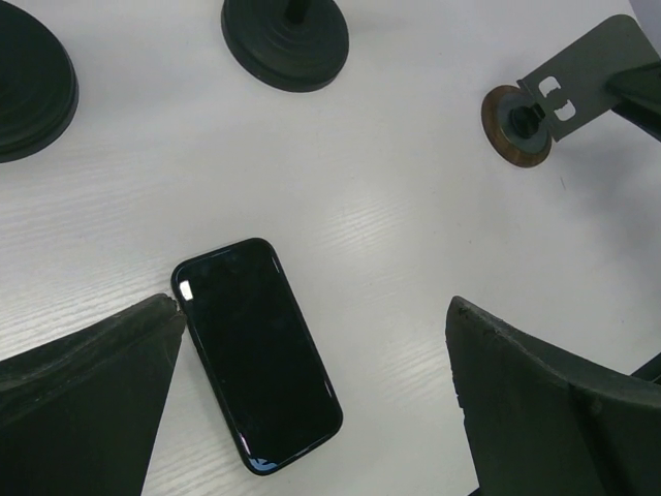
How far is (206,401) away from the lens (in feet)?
0.966

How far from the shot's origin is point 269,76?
0.365 m

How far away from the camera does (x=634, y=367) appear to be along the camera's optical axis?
471 mm

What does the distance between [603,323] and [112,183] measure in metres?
0.481

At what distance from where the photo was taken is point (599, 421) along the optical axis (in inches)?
2.49

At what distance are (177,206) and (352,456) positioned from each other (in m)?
0.222

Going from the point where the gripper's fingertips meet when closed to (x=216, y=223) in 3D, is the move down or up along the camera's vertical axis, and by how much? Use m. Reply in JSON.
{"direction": "up", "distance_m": 0.036}

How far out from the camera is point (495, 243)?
432 millimetres

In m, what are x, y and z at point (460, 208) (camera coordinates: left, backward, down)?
(-0.122, -0.425, -0.037)

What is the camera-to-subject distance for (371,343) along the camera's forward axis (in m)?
0.353

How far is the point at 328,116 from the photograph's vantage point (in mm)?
390

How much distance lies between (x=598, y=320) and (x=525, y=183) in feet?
0.532

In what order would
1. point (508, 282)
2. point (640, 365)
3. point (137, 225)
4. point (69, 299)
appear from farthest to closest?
point (640, 365), point (508, 282), point (137, 225), point (69, 299)

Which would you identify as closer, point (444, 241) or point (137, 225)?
point (137, 225)

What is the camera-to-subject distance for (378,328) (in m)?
0.360

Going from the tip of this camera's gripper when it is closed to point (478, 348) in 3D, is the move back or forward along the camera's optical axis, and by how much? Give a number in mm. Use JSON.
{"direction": "back", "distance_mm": 35}

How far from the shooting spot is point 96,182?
11.84 inches

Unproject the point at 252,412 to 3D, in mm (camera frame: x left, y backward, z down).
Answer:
(52, -295, 110)

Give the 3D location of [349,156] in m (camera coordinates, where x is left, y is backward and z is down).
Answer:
(-0.016, -0.389, -0.079)

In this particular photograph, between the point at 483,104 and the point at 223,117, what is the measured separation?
27.6 cm

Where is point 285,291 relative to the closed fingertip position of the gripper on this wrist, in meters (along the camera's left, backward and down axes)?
(0.026, -0.176, 0.014)

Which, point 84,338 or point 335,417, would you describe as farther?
point 335,417

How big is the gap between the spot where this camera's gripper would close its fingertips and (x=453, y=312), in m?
0.046

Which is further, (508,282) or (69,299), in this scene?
(508,282)

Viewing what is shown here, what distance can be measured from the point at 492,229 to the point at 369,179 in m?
0.137

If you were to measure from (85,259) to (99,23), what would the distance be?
0.179 meters

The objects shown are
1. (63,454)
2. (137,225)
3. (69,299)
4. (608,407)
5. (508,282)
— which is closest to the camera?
(608,407)
